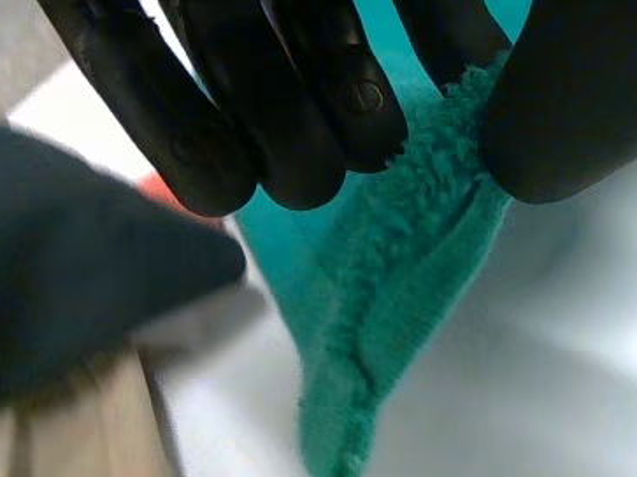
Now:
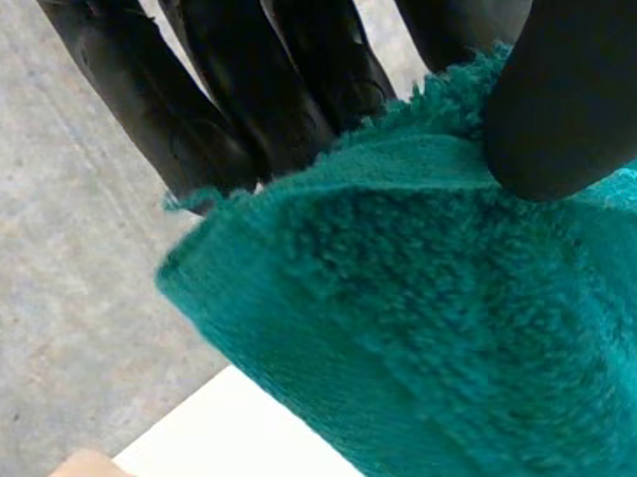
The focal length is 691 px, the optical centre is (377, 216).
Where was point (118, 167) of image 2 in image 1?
out of view
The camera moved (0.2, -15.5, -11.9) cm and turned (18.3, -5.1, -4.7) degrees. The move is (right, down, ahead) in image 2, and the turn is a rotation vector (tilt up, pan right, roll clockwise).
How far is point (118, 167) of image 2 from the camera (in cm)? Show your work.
Match in image 1: out of view, so can't triangulate
Depth ≈ 72.2 cm
